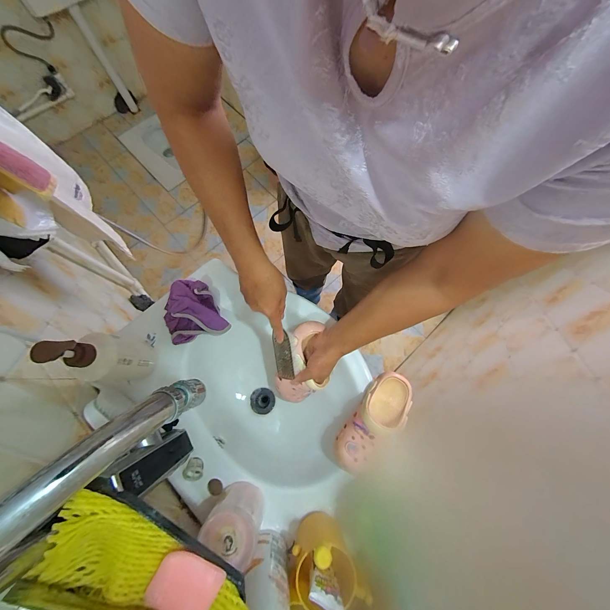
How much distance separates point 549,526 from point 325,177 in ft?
1.447

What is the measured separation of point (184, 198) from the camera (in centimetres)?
160.4

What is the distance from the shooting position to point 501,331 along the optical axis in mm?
732

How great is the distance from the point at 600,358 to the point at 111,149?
2.339 metres

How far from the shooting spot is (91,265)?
1.019 metres

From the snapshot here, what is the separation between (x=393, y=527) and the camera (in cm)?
39.5

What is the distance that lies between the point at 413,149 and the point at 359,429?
421 millimetres

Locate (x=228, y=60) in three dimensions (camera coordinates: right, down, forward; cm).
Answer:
(-5.6, -17.8, 19.2)

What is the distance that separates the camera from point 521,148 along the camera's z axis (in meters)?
0.147

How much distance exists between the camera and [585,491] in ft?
0.918

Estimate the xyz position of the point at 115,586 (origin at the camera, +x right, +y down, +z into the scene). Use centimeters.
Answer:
(-17.2, 25.6, 24.0)

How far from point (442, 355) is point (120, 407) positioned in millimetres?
955

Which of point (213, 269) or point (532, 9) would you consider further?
point (213, 269)

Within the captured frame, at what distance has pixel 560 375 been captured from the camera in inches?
16.30

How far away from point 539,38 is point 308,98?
12.3 centimetres

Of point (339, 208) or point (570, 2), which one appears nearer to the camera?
point (570, 2)

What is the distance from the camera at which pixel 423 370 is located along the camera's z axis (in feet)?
3.188

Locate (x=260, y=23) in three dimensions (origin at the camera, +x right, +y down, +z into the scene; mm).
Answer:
(-28, -174, 163)

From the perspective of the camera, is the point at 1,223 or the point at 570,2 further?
the point at 1,223

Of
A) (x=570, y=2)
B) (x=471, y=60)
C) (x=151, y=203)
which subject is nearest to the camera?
(x=570, y=2)

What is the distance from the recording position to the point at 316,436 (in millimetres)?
572

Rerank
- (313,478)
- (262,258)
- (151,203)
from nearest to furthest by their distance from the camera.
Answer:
(262,258)
(313,478)
(151,203)

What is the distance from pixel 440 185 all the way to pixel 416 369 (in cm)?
97.7
